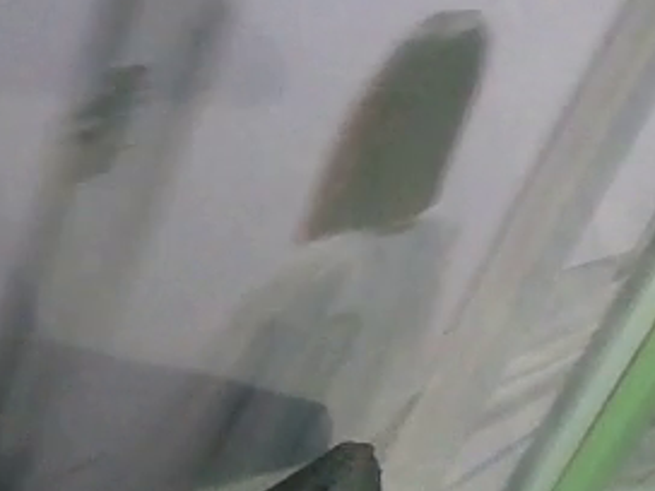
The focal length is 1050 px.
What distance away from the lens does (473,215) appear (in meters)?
0.161

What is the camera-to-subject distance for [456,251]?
0.164 metres

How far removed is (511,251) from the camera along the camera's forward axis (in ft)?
0.582

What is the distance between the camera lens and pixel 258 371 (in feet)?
0.482

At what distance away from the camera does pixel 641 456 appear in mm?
276

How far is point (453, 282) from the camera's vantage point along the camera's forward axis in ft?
0.555

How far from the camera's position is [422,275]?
16.1 cm

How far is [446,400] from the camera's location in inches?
7.61
